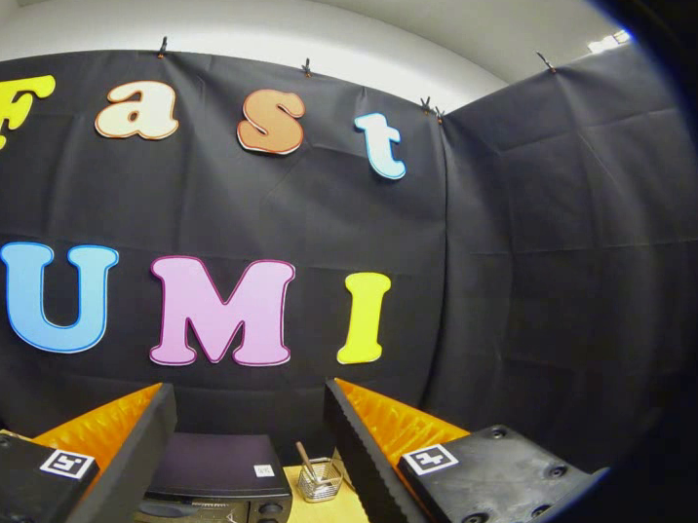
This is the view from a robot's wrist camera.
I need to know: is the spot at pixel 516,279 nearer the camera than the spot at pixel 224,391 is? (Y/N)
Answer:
N
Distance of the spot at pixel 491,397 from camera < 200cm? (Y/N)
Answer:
Y
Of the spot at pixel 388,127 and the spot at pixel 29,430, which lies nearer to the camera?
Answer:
Between the spot at pixel 388,127 and the spot at pixel 29,430, the one that comes first in depth is the spot at pixel 29,430.
